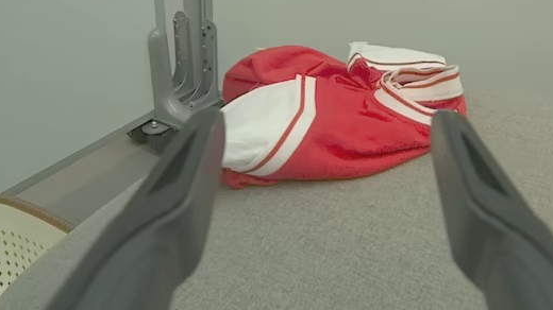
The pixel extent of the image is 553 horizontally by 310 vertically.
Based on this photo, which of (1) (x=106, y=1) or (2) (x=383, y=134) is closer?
(2) (x=383, y=134)

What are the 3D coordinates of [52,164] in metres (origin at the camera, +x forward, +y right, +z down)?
(0.908, -0.376, 0.013)

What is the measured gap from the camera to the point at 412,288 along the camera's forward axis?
30.6cm

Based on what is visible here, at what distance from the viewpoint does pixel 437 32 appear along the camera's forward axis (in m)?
0.87

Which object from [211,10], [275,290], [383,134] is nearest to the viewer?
[275,290]

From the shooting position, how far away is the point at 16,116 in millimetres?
812

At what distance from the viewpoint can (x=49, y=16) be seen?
801 mm

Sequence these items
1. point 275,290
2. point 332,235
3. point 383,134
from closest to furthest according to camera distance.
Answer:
point 275,290
point 332,235
point 383,134

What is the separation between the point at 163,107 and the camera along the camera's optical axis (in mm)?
1077

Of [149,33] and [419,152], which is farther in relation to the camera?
[149,33]

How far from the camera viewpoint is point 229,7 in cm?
107.2

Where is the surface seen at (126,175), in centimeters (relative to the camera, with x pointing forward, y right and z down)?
(103.0, -28.7, 3.7)

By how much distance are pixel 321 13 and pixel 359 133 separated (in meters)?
0.62

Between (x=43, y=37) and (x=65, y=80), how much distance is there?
0.282 feet

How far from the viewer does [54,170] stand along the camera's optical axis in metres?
0.92

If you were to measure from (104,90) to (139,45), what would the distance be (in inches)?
4.38

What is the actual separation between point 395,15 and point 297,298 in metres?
0.71

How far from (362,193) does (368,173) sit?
0.02m

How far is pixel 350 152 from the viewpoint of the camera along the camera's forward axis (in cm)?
39.3

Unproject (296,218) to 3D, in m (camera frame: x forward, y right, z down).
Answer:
(0.359, 0.014, 0.042)

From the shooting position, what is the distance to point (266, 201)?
14.80 inches

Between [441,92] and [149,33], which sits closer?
[441,92]

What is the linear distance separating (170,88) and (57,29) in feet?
0.95
